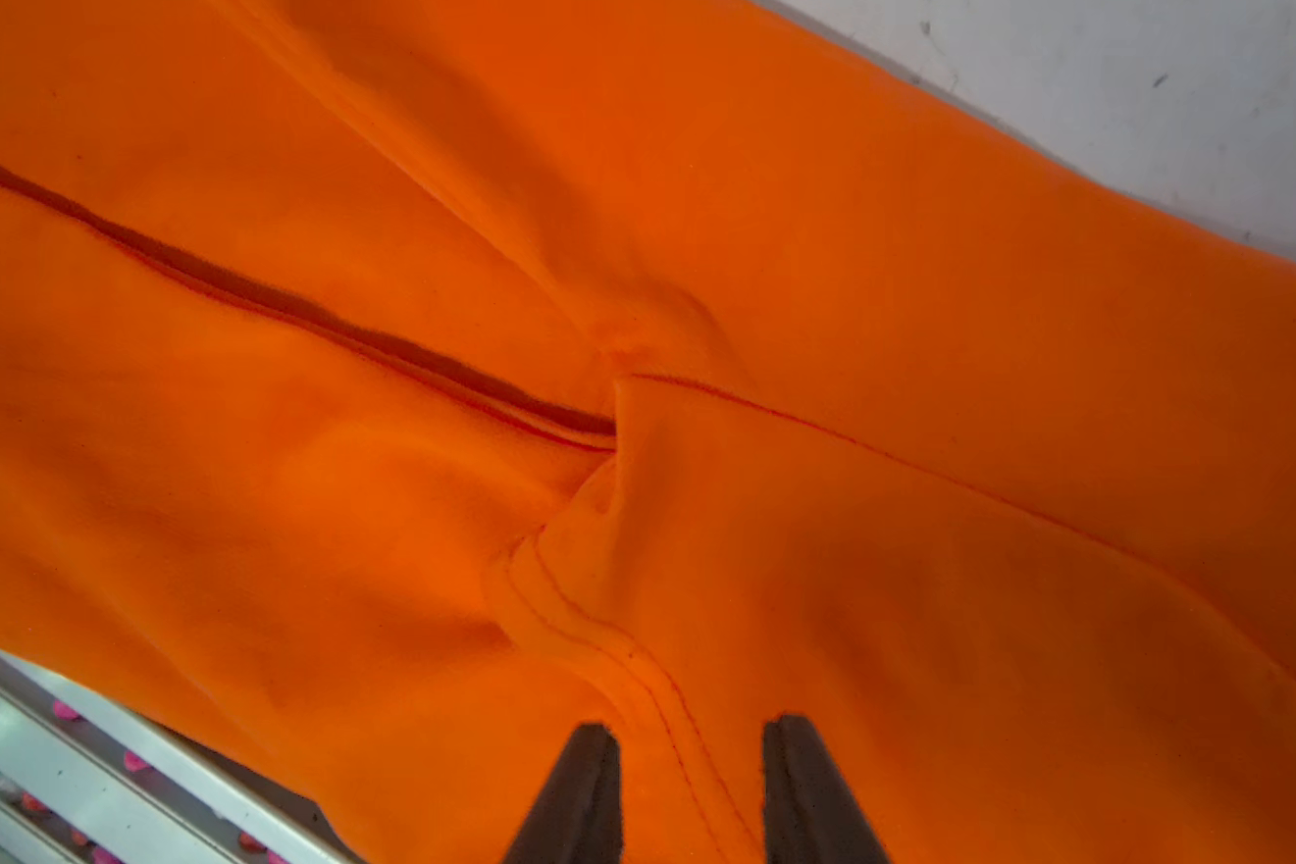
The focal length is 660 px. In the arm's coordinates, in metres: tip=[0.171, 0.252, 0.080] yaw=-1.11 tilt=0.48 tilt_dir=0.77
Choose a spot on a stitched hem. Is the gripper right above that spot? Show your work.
Stitched hem: at (650, 672)
Going straight down, the gripper lands at: (723, 631)
Error right in the image ≈ -0.016 m
Error up in the image ≈ -0.009 m
Image right, in the arm's axes = (cos(yaw), sin(yaw)) = (cos(-1.11), sin(-1.11)) = (0.445, -0.896)
Image up, in the arm's axes = (-sin(yaw), cos(yaw)) = (0.896, 0.445)
Move = error right · image right + error up · image up = -0.016 · (0.445, -0.896) + (-0.009) · (0.896, 0.445) = (-0.015, 0.010) m
Goal = tip + move = (0.171, 0.252) + (-0.015, 0.010) = (0.156, 0.262) m
Length of the move = √((-0.015)² + 0.010²) = 0.018 m
Lined up (within 0.02 m)? 0.018 < 0.02, so yes
